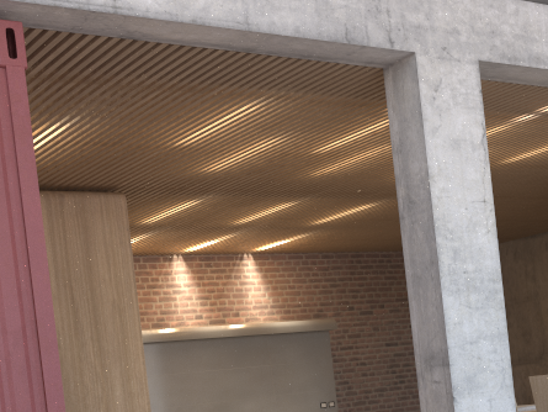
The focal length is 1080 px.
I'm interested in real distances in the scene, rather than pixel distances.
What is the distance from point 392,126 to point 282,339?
804cm

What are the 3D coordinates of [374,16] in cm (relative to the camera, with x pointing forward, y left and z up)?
(677, -62, 111)

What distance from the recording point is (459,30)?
23.4 feet

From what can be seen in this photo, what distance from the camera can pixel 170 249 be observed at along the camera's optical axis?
46.5ft

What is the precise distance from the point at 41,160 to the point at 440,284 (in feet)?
11.9

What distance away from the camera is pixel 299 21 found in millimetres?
6465

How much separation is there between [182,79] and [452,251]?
1.99m

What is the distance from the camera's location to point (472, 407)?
6593 mm

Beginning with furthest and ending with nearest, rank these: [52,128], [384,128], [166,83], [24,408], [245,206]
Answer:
[245,206] → [384,128] → [52,128] → [166,83] → [24,408]

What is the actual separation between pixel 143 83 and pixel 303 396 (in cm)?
845

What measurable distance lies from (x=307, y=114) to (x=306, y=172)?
6.73 ft

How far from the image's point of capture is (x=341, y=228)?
13.8 meters

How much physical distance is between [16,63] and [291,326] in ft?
30.9

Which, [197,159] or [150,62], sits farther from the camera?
[197,159]

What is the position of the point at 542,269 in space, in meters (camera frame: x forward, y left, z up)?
(16.22, -4.06, -0.92)

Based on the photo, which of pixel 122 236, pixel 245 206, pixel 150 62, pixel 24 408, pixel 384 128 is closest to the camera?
pixel 24 408

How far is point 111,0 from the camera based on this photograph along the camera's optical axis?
586 centimetres

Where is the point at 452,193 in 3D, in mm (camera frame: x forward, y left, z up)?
(6843, -1119, 85)

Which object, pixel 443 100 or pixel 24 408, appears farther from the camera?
pixel 443 100

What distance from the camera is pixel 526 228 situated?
1558 cm

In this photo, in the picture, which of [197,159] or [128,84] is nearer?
[128,84]

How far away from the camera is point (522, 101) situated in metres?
8.34

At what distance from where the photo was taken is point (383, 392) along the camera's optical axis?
16.0 m
